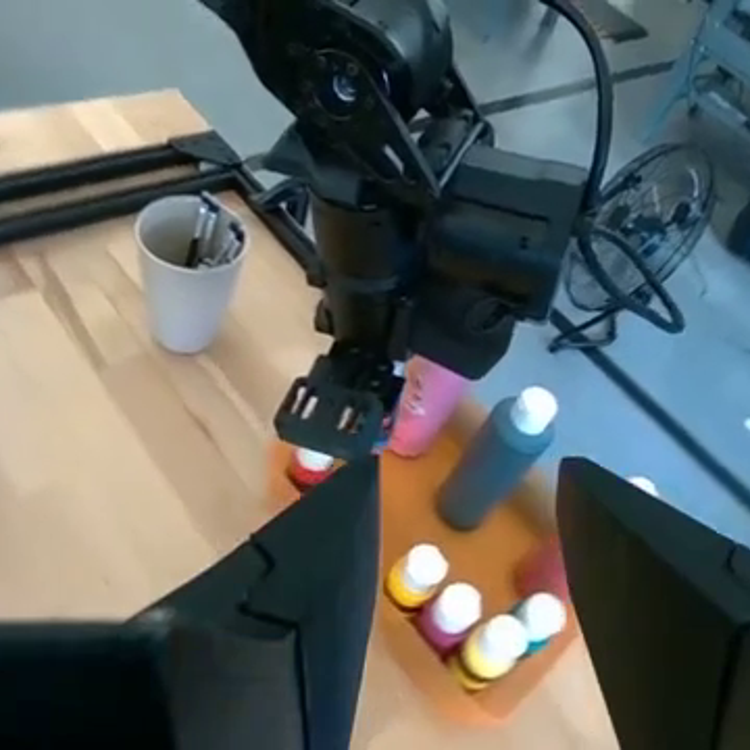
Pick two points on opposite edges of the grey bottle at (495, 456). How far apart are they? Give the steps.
Actual span ≈ 4.8 cm
Edge pixels: (471, 439), (524, 476)
Span in pixels = √((524 - 471)² + (476 - 439)²) = 65 px
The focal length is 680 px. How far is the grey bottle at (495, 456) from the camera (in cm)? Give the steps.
Depth = focal length × actual span / span in pixels = 680 × 4.8 / 65 = 50.2 cm
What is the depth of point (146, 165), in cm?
73.2
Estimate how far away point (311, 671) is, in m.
0.062
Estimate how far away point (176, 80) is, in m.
2.306
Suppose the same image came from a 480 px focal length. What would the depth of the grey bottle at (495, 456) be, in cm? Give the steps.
Depth = focal length × actual span / span in pixels = 480 × 4.8 / 65 = 35.4 cm
